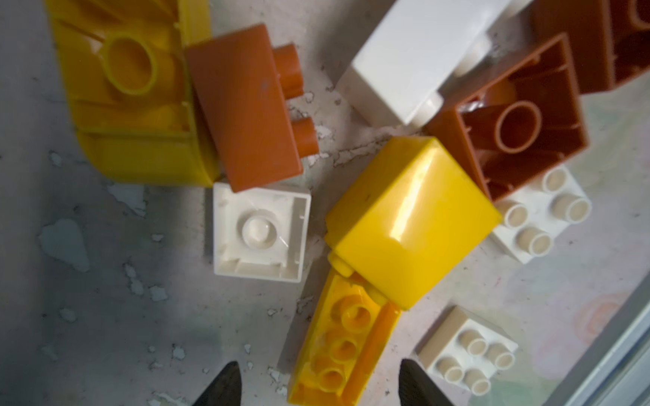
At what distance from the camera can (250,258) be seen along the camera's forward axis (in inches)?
3.93

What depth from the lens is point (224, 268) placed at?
9.5 cm

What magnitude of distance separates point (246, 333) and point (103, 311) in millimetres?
62

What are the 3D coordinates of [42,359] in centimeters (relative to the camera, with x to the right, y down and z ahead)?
(-13.1, 6.7, 10.8)

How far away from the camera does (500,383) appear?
13.4 cm

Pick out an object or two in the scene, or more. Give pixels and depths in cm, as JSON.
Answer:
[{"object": "long yellow brick", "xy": [339, 354], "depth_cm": 10.2}]

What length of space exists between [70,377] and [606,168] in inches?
10.02

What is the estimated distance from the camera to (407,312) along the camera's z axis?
4.63 inches

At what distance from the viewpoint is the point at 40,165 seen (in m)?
0.089

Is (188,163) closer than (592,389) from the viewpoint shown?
Yes

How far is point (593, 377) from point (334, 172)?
184 millimetres

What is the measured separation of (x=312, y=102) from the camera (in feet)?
0.302

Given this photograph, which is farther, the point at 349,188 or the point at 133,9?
the point at 349,188

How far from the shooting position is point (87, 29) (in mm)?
66

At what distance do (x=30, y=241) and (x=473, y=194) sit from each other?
160 millimetres

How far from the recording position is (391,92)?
6.5cm

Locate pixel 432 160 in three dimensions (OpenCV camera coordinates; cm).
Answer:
(2.9, -1.0, 7.0)
